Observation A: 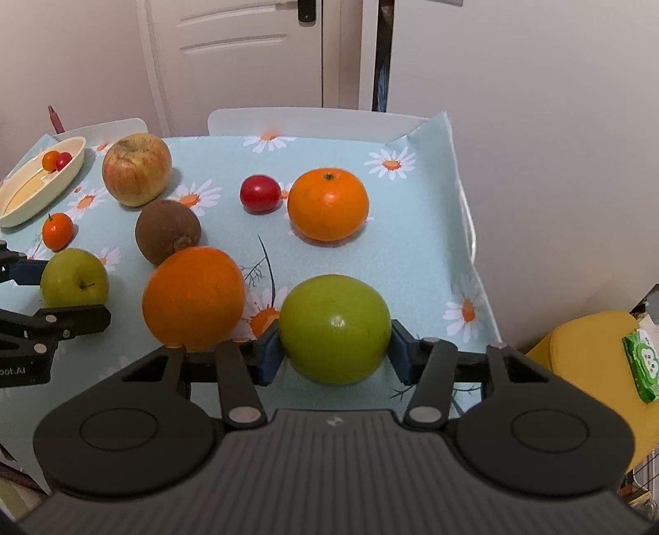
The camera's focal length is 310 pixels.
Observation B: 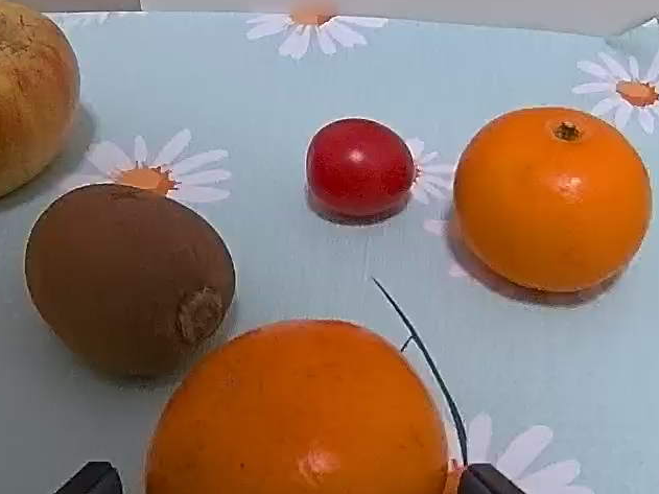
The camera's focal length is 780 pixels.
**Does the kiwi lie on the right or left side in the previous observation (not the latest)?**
left

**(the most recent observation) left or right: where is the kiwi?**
left

